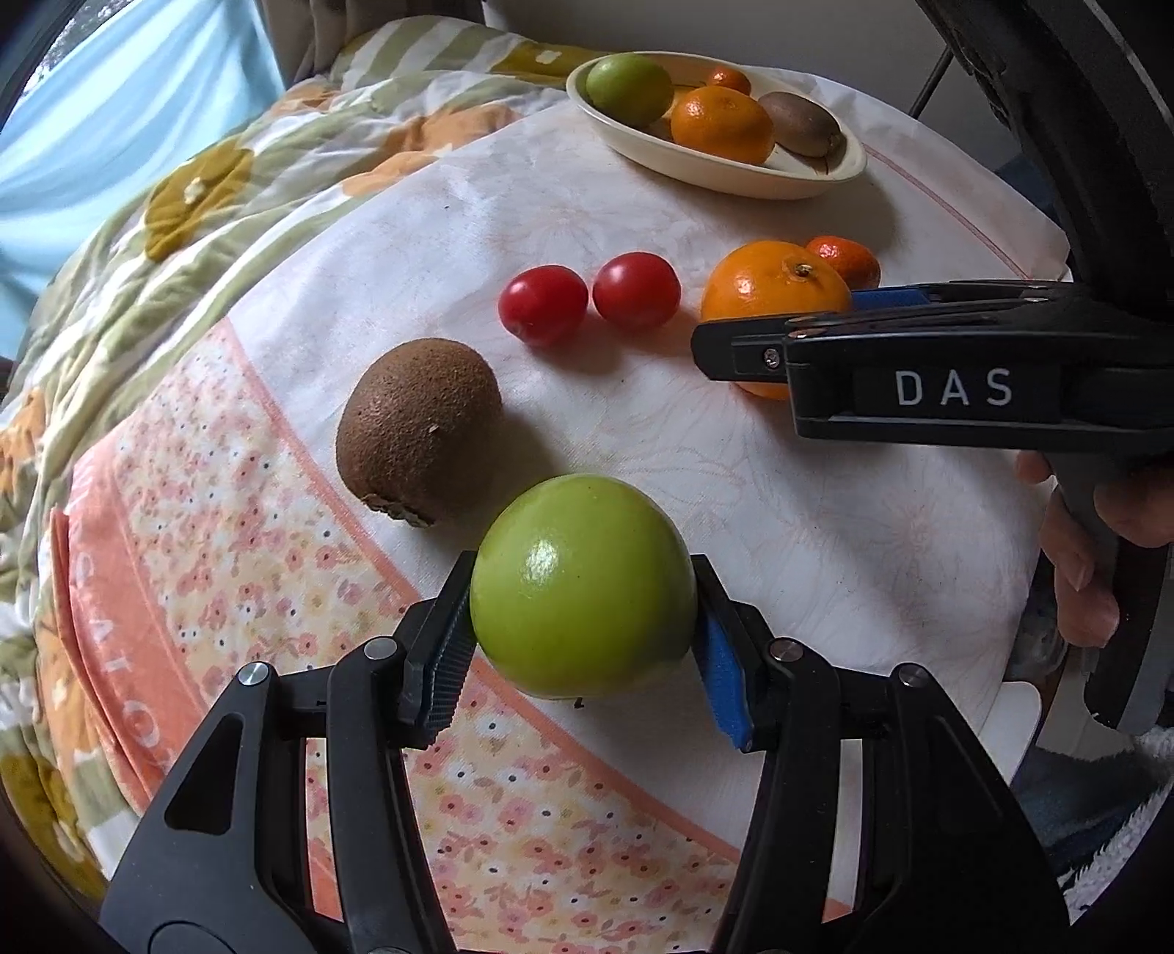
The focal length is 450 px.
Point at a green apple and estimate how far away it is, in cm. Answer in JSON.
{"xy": [585, 584], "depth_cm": 8.1}
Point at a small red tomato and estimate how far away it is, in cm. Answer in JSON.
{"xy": [637, 286], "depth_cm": 15.7}
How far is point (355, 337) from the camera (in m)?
0.172
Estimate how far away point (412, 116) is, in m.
0.537
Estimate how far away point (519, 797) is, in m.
0.109
